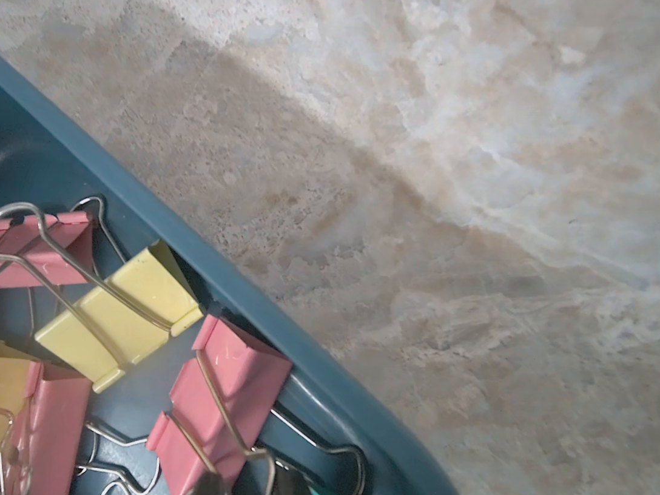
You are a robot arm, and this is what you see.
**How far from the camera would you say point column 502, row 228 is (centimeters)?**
Its depth is about 15.0cm.

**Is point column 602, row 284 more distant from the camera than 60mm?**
yes

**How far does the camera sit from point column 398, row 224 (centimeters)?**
Maybe 15.2cm.

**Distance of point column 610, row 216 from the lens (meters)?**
I'd say 0.149m.

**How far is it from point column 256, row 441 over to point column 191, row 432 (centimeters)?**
Roughly 2.6cm.

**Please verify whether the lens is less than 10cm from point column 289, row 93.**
no

